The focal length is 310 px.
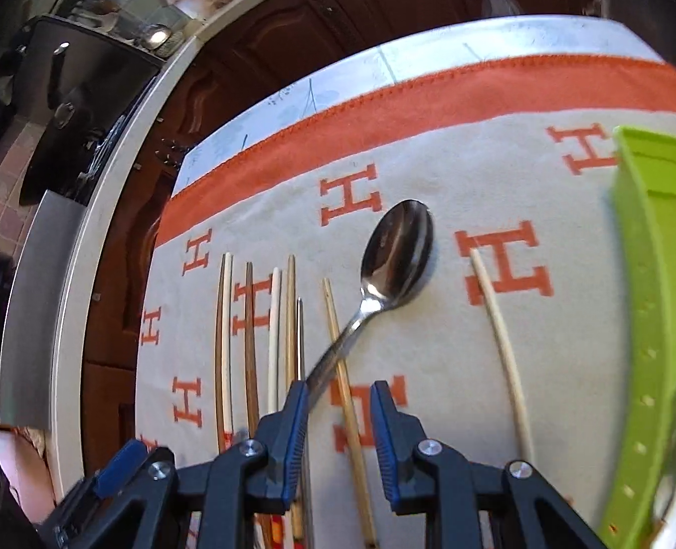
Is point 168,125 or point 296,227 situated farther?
point 168,125

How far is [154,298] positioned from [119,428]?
0.210m

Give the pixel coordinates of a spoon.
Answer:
(400,251)

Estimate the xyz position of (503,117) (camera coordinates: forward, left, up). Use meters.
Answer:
(0.176, -0.117, 0.117)

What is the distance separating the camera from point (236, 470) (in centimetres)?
6.5

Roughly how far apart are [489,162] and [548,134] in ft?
0.174

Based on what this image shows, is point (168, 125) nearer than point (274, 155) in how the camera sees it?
No

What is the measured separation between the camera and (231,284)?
24.8 centimetres

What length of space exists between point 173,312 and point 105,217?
0.741ft

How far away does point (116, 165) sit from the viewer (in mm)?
375

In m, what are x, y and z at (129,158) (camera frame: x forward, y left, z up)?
(0.400, 0.346, 0.206)

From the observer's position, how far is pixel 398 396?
152 millimetres

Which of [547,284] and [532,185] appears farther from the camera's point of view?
[532,185]

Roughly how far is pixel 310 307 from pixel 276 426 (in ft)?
0.371

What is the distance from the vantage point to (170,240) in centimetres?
33.8

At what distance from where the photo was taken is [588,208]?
13.1cm

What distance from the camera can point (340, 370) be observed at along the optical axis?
17.2 centimetres

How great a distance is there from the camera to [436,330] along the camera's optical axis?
0.155 metres
